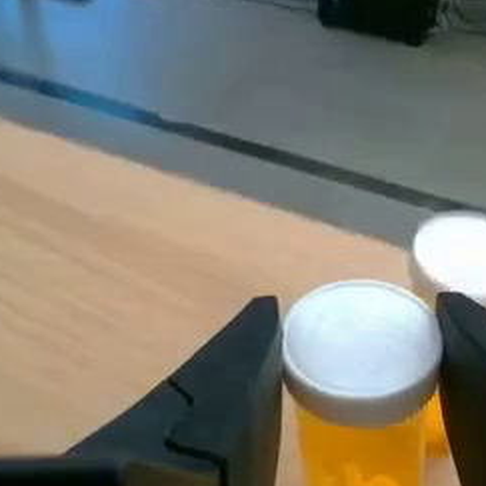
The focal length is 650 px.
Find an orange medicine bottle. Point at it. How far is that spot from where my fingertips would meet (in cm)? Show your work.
Where the fingertips would meet: at (365, 321), depth ≈ 10.9 cm
Orange medicine bottle: at (363, 337), depth ≈ 10.1 cm
Ahead = object depth - fingertip depth = 10.1 - 10.9 = -0.8 cm
Right of the fingertips ≈ -0.1 cm
Down from the fingertips ≈ 0.1 cm
Distance = √(ahead² + right² + down²) = √((-0.8)² + (-0.1)² + 0.1²) = 0.8 cm
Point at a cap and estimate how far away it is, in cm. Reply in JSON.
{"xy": [475, 259], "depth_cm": 13.7}
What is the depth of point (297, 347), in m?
0.100
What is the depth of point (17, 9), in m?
2.670
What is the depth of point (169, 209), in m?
0.237
